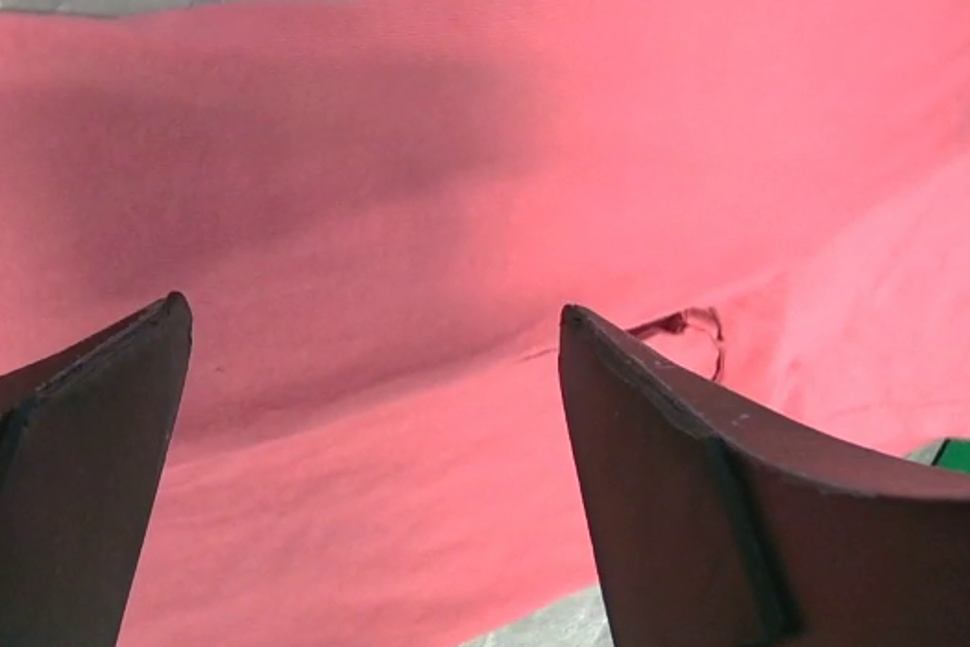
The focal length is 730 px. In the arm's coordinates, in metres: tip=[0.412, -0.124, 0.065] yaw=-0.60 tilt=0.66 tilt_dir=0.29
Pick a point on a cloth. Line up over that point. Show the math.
Cloth: at (375, 182)
Spot straight below the gripper: (296, 234)
Offset right in the picture: about 0.022 m
Offset up in the picture: about 0.012 m
Picture right, in the arm's axes = (cos(yaw), sin(yaw)) = (cos(-0.60), sin(-0.60)) = (0.825, -0.565)
Picture up, in the arm's axes = (-sin(yaw), cos(yaw)) = (0.565, 0.825)
Move = offset right * picture right + offset up * picture up = 0.022 * (0.825, -0.565) + 0.012 * (0.565, 0.825) = (0.025, -0.003) m
Target = tip + move = (0.412, -0.124) + (0.025, -0.003) = (0.437, -0.127) m
Distance to move = sqrt(0.025^2 + (-0.003)^2) = 0.025 m
Lined up already (within 0.02 m)? 0.025 >= 0.02, so no
